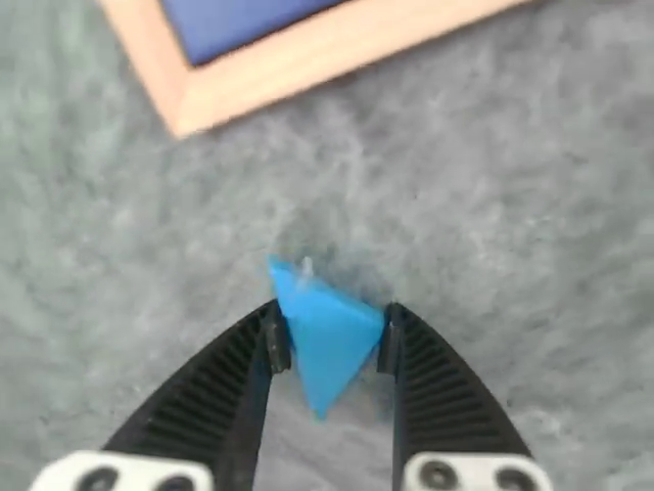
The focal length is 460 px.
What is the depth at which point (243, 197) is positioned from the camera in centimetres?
10.5

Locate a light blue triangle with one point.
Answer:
(325,343)

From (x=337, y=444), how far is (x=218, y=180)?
0.291 ft

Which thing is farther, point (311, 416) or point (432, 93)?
point (311, 416)

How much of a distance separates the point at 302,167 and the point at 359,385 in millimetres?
62

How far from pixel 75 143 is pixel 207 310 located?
0.050 metres

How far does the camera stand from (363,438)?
13.9cm

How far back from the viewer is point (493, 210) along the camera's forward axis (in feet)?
0.345

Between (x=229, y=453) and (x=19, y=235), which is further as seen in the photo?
(x=19, y=235)

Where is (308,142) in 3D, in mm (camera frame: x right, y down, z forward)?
(-3, -21, 99)

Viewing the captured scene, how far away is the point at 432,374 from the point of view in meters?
0.096

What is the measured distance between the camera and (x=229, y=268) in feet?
0.376

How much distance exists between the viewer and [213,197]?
106 millimetres

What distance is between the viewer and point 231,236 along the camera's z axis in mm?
110

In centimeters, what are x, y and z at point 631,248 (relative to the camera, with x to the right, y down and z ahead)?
(7.2, 0.2, 10.8)

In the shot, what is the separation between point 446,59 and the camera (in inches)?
3.58

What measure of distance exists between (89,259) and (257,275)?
41mm

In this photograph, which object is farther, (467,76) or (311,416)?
(311,416)
